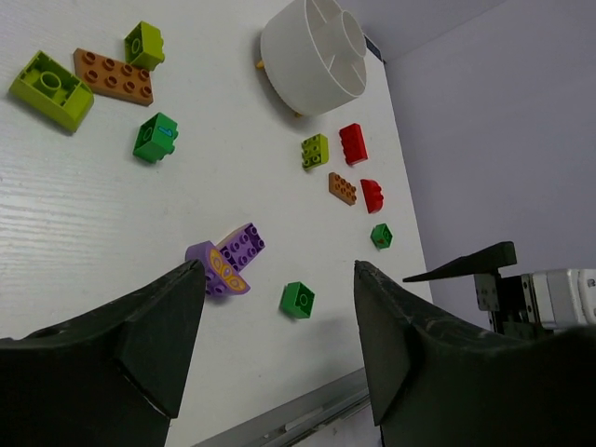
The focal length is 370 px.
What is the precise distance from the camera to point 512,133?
0.780 m

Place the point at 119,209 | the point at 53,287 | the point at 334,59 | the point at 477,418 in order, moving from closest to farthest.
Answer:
the point at 477,418, the point at 53,287, the point at 119,209, the point at 334,59

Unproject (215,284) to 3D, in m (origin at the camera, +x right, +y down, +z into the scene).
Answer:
(-0.069, 0.052, 0.332)

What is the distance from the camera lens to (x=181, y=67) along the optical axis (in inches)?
15.24

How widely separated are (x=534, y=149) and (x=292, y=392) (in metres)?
0.702

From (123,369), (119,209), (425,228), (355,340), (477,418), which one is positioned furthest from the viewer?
(425,228)

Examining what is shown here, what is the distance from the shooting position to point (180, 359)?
0.117 m

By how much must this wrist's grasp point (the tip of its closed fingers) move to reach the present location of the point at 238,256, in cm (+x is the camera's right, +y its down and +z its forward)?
(-4.7, 1.3, 21.6)

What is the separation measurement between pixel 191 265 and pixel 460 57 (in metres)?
0.947

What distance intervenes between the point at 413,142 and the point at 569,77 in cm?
32.8

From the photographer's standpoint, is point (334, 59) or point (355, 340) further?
point (355, 340)

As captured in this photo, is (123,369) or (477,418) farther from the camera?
(123,369)

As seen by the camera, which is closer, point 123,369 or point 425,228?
point 123,369

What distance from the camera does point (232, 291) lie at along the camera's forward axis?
33.4 cm

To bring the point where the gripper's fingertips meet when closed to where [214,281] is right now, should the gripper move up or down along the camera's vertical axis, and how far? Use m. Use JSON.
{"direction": "down", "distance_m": 0.032}

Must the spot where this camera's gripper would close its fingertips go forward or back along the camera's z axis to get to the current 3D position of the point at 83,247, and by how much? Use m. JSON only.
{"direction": "forward", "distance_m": 0.122}

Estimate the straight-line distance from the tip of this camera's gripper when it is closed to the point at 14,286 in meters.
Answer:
0.194

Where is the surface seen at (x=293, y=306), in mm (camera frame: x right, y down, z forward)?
(3, 89, 411)

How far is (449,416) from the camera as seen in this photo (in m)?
0.062

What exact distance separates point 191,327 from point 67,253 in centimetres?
18.4

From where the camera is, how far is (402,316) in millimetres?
86

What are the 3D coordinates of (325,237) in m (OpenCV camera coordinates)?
(0.050, 0.014, 0.531)

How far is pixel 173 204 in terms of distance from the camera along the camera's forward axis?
34.2 cm

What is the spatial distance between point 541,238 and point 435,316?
79.9 centimetres

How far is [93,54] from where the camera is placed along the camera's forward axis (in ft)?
0.980

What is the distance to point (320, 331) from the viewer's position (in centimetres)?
47.3

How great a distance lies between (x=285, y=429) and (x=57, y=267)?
28.0cm
